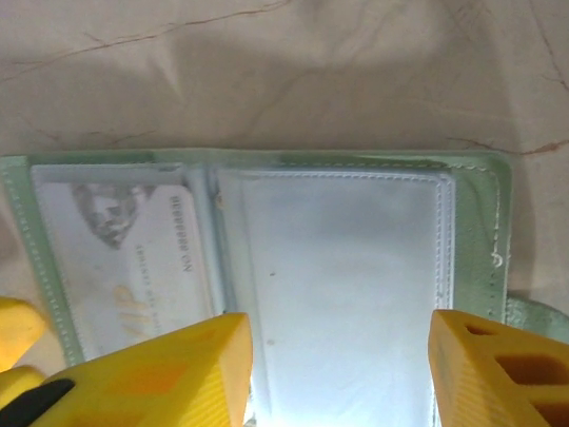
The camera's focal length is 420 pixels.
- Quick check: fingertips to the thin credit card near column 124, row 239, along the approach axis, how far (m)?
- About 0.041 metres
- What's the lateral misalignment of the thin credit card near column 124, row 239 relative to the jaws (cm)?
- Left 6.7 centimetres
